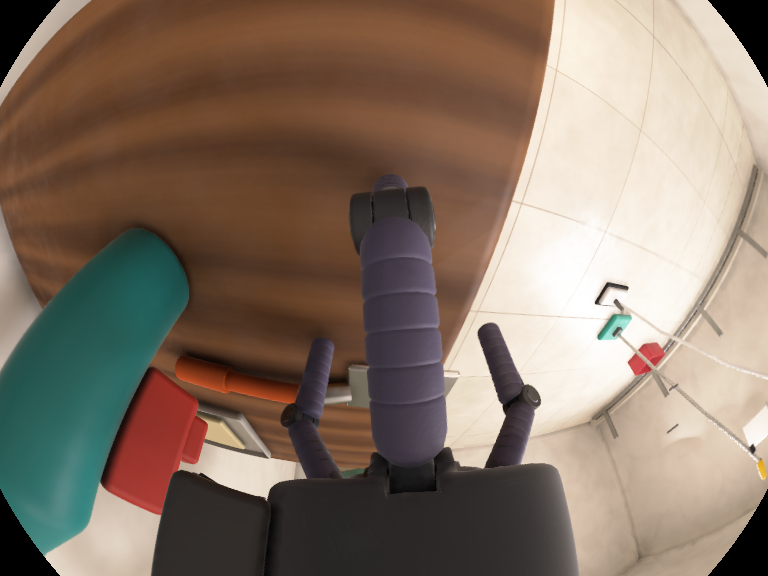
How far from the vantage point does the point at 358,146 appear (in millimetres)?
95

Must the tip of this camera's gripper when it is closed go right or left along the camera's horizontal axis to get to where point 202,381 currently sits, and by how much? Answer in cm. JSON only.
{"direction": "left", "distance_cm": 15.2}

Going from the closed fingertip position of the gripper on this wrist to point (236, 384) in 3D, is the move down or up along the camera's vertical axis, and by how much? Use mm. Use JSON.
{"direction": "down", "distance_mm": 67}

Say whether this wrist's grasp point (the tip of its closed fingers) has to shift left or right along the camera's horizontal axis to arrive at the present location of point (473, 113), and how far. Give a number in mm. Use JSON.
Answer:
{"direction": "right", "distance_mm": 27}

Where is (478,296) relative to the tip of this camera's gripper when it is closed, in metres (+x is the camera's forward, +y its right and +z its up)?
(1.065, 0.444, -0.034)

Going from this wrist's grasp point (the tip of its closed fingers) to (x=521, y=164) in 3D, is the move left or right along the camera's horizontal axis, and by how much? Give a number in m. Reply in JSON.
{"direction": "right", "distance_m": 0.055}

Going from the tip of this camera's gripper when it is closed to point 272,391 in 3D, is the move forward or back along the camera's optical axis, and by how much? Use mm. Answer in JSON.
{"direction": "forward", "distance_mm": 37}

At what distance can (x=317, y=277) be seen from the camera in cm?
13.3

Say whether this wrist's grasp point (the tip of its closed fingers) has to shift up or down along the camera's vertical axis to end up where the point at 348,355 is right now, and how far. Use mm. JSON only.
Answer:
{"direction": "down", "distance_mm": 39}

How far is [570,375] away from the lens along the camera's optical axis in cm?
179.0

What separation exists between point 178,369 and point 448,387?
0.220m

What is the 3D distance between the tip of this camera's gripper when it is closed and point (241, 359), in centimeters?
13.6

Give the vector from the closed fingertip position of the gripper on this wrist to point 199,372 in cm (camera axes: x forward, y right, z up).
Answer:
(3.0, -15.4, -6.0)

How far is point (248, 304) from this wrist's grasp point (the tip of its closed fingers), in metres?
0.092

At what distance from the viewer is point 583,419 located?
2.750 metres

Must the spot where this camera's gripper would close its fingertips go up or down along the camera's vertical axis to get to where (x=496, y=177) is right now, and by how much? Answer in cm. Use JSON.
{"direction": "up", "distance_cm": 5.6}

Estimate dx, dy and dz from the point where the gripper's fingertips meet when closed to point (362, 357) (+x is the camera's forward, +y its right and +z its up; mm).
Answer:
(42, -24, -41)

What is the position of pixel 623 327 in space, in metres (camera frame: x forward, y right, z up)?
(1.375, 1.816, -0.300)
